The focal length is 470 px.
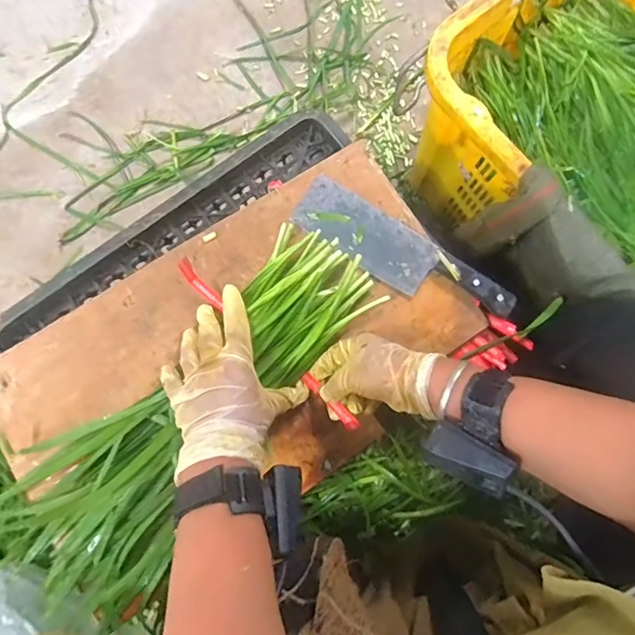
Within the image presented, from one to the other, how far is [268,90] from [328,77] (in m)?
0.12

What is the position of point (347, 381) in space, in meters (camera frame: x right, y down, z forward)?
(0.032, 0.060, 0.460)

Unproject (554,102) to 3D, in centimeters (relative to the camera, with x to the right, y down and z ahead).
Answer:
(35.5, -32.2, 63.9)

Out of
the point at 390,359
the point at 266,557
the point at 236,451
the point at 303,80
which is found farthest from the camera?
the point at 303,80

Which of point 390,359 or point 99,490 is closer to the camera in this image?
point 390,359

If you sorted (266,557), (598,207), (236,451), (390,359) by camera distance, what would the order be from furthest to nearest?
1. (598,207)
2. (390,359)
3. (236,451)
4. (266,557)

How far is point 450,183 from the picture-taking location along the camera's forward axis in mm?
688

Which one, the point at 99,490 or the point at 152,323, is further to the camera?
the point at 152,323

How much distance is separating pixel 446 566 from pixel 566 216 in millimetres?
411

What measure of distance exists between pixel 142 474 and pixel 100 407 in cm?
9.1

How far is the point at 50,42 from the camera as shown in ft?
3.12

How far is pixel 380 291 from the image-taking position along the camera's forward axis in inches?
21.39

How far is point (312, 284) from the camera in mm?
516

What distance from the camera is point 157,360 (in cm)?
54.2

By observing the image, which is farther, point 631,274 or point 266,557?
point 631,274

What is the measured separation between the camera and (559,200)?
48.4 centimetres

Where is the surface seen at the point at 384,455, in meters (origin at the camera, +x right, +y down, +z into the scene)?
(0.097, 0.190, 0.664)

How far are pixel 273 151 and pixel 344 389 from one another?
1.107ft

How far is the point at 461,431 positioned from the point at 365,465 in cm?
30.2

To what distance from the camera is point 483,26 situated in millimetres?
546

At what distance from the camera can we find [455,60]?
60.3 centimetres

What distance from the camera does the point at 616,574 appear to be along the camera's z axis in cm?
60.2

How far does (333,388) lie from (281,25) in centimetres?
83.7
